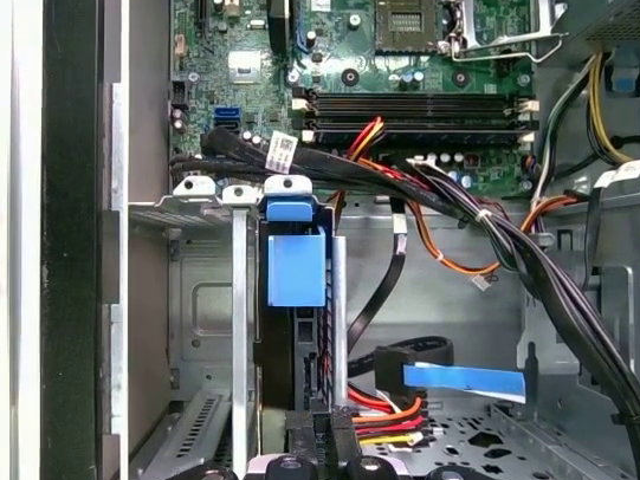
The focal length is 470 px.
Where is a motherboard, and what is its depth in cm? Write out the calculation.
Position in the image: (305, 47)
Edges: (170, 76), (531, 76)
Size in the image = 531 - 170 = 361 px
True size: about 24.2 cm
Depth = focal length * true size / size in the image = 470 * 24.2 / 361 = 31.5 cm
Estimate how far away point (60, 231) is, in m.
0.153
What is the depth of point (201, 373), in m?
0.319
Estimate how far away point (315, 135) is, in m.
0.293
